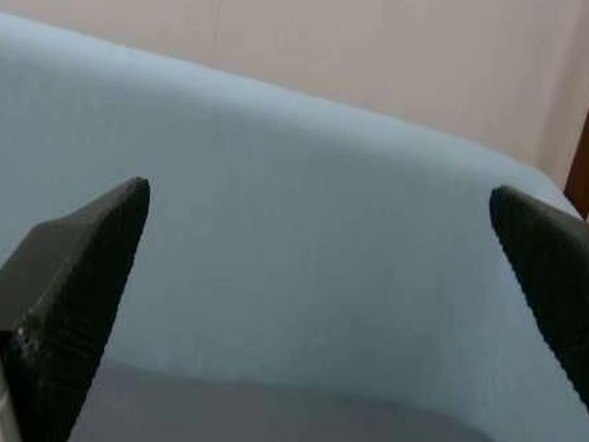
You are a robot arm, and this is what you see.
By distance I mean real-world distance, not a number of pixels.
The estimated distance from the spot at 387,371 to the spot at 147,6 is 65cm.
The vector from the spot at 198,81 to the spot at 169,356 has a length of 35cm.
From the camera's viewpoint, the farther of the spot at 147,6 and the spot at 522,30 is the spot at 522,30.
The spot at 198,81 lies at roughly 67cm from the camera.
